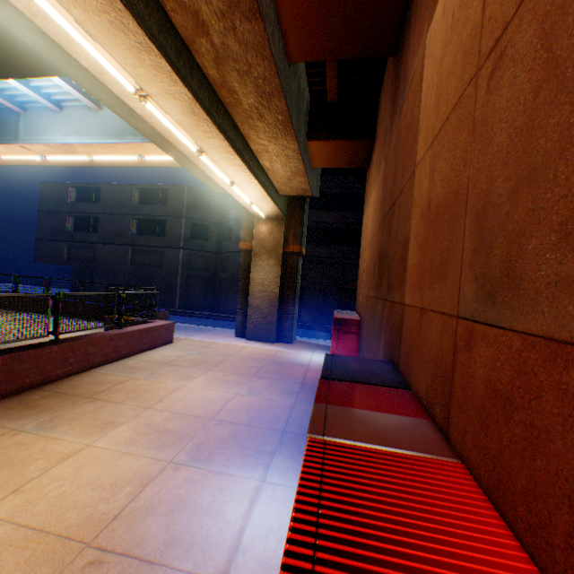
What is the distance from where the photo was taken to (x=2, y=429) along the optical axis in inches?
197

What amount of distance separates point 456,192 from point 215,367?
896 cm

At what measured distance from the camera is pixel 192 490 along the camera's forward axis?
394 centimetres

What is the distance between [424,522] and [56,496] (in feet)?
15.2

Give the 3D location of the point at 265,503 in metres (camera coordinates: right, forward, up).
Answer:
(-0.28, 3.80, -2.87)

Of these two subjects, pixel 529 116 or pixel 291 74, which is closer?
pixel 529 116

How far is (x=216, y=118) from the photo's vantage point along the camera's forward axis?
6.16 meters

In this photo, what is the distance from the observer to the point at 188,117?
5.91 m

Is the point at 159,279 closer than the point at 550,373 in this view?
No

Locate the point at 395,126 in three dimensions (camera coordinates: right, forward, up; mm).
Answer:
(1881, 4996, 2787)

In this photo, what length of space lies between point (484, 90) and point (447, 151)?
57 centimetres

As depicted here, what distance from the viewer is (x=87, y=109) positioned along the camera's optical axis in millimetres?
10953

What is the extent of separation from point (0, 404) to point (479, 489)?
8288mm

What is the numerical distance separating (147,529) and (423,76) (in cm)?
596

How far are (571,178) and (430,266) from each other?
57.8 inches

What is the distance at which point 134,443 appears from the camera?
16.1ft

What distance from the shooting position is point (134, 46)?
4.17 m

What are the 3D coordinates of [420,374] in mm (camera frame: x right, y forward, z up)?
(1120, 2414, -736)

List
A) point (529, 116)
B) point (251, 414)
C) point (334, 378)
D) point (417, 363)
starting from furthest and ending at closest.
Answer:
point (251, 414), point (334, 378), point (417, 363), point (529, 116)

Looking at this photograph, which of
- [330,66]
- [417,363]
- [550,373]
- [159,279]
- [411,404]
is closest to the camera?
[550,373]

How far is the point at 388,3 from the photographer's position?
471cm

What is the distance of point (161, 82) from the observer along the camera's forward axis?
4902 mm

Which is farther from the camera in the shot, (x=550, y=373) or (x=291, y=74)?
(x=291, y=74)
